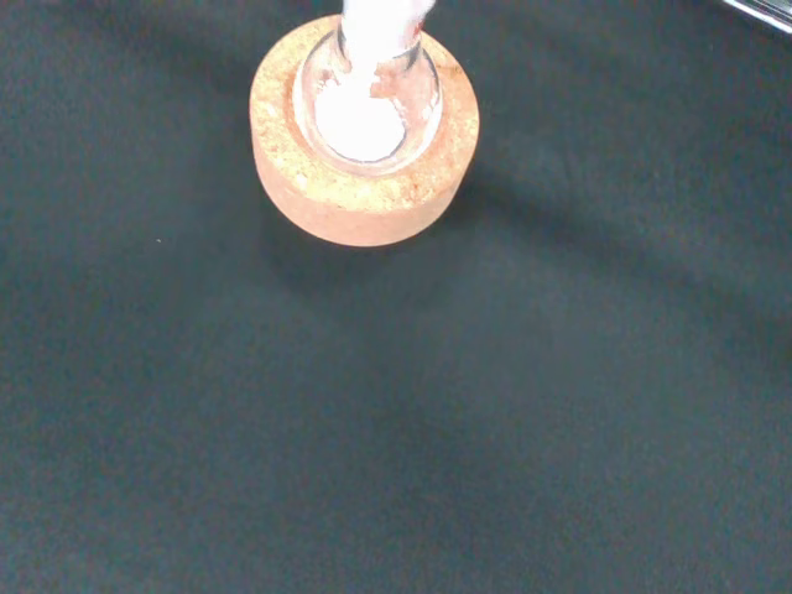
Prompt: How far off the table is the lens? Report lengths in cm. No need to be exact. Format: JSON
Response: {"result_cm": 25}

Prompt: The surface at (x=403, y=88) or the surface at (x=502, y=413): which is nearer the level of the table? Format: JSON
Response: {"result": "surface at (x=502, y=413)"}

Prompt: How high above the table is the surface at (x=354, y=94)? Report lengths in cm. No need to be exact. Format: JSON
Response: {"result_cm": 4}

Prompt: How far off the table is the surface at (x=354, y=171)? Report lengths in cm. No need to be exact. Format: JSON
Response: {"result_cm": 3}

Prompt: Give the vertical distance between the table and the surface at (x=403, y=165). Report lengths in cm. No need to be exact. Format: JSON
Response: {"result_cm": 3}

